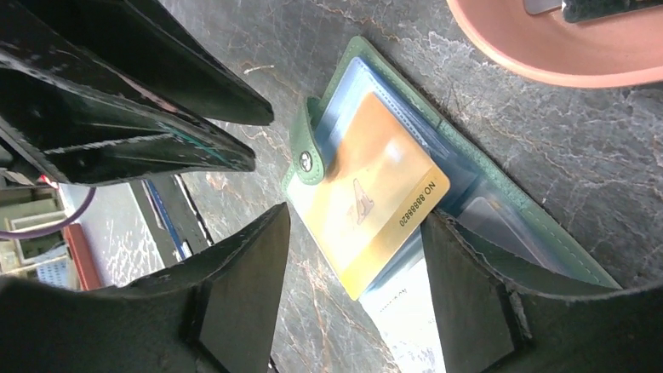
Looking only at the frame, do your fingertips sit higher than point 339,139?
No.
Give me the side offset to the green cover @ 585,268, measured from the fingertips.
7.5 cm right.
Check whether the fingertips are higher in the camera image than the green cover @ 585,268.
Yes.
